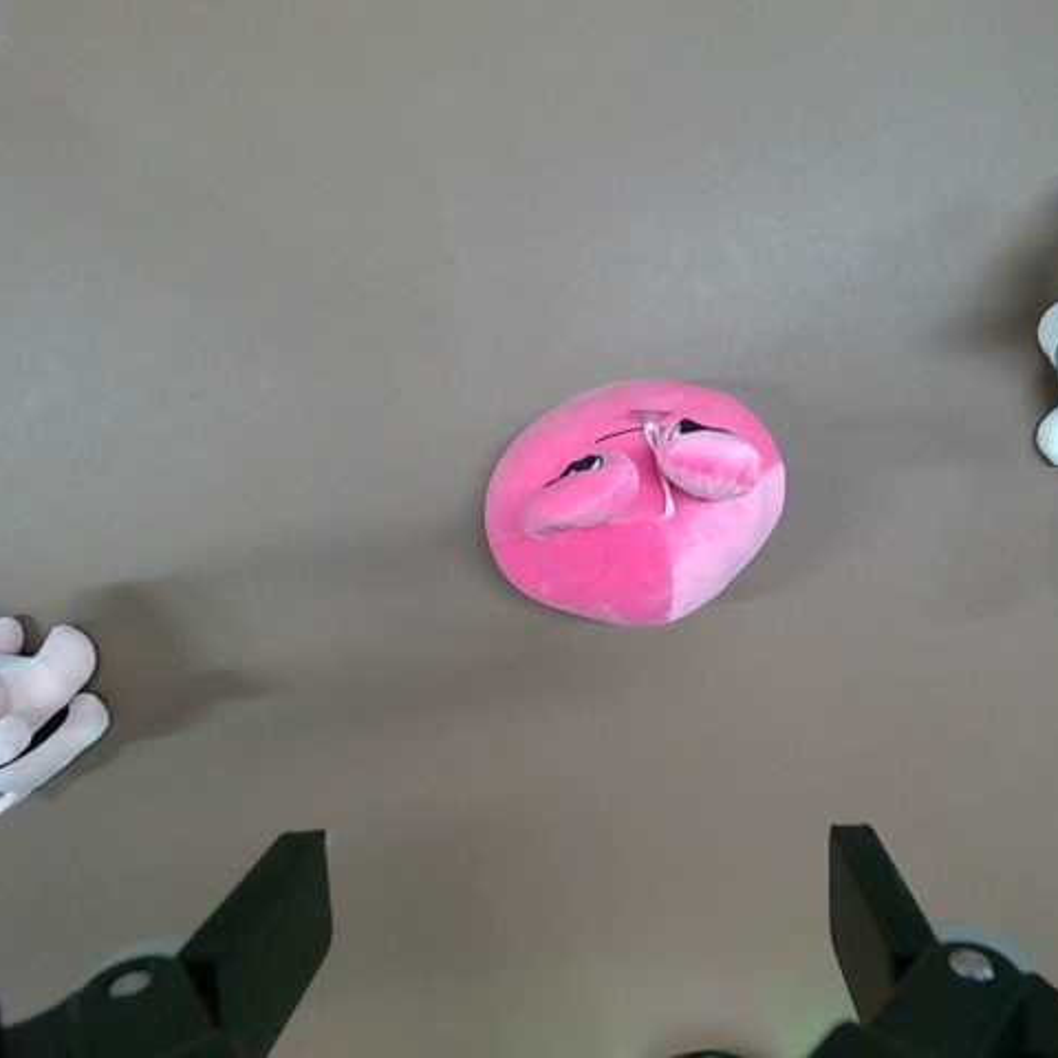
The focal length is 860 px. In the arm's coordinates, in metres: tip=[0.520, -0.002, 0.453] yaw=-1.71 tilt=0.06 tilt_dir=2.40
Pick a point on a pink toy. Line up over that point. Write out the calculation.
Pink toy: pixel (633, 501)
Spot straight below the gripper: (628, 550)
Gap right in the image ≈ 0.004 m
Gap up in the image ≈ 0.029 m
Image right, in the arm's axes = (cos(yaw), sin(yaw)) = (cos(-1.71), sin(-1.71)) = (-0.139, -0.990)
Image up, in the arm's axes = (-sin(yaw), cos(yaw)) = (0.990, -0.139)
Move = gap right × image right + gap up × image up = 0.004 × (-0.139, -0.990) + 0.029 × (0.990, -0.139) = (0.028, -0.008) m
New position = tip + move = (0.520, -0.002) + (0.028, -0.008) = (0.548, -0.010) m
Length of the move = √(0.028² + (-0.008)²) = 0.029 m
Lined up already (within 0.02 m)? 0.029 ≥ 0.02, so no
